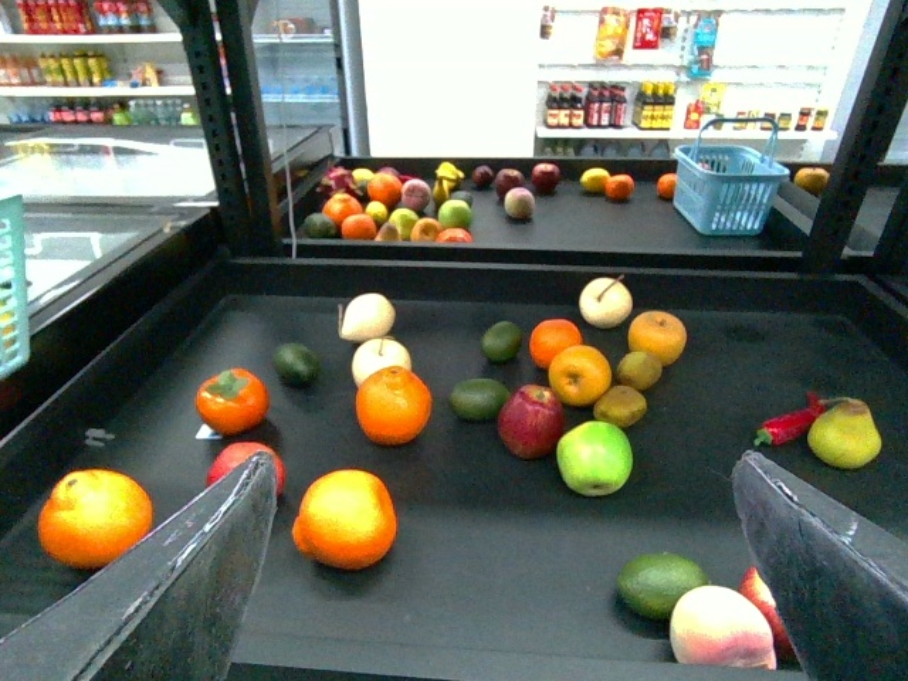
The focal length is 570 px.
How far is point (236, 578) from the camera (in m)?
0.087
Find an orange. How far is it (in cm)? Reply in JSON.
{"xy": [95, 517], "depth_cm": 53.6}
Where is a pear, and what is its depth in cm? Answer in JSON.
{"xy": [843, 439], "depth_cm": 66.9}
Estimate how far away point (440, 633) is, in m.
0.511
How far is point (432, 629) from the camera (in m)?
0.514
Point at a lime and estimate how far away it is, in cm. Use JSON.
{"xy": [654, 580], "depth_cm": 50.9}
